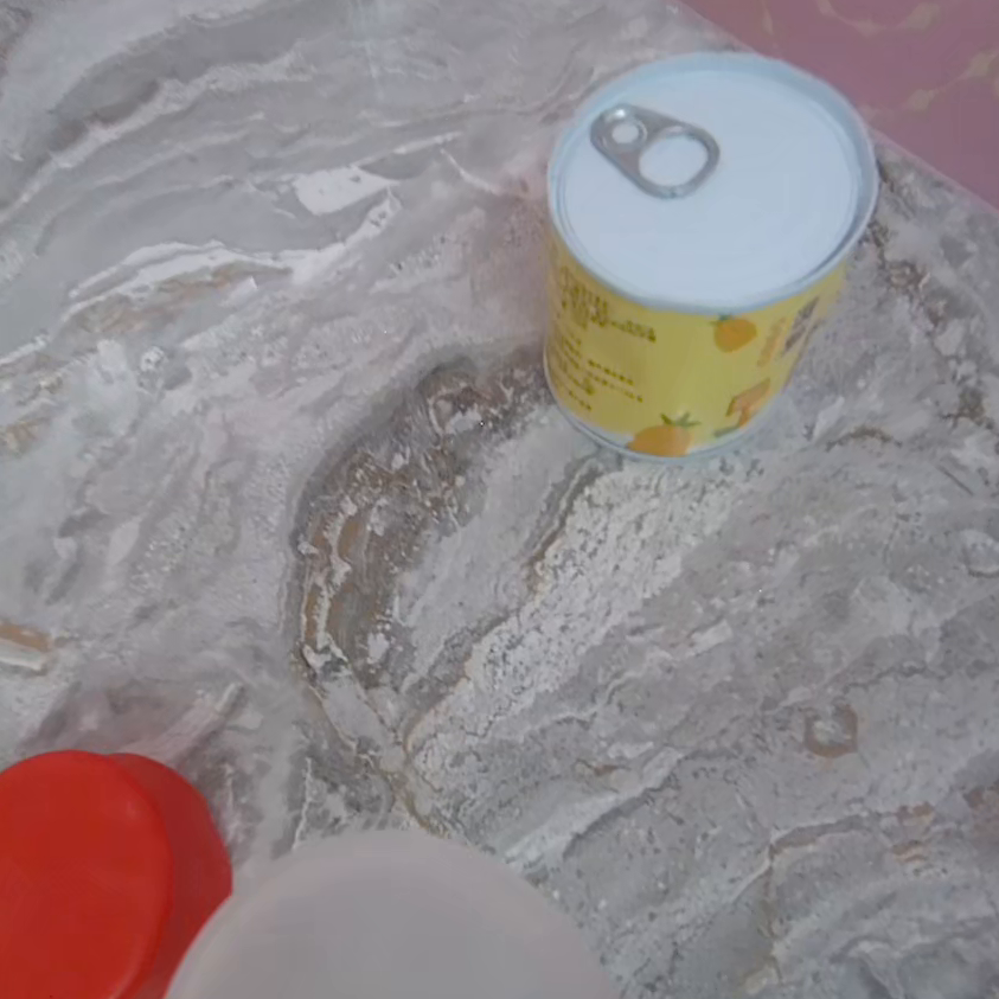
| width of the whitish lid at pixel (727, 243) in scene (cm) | 7.5 |
